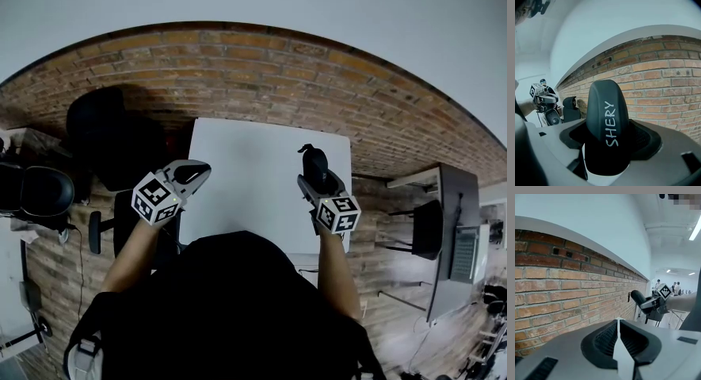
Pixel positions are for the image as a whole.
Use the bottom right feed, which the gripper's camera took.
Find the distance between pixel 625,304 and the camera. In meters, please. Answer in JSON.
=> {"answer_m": 1.018}
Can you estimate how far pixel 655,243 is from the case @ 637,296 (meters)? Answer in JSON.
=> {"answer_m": 3.253}
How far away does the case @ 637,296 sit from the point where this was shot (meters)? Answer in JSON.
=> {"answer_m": 0.328}
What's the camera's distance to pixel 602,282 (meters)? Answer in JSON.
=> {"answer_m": 0.562}
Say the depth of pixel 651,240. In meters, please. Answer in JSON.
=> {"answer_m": 1.978}
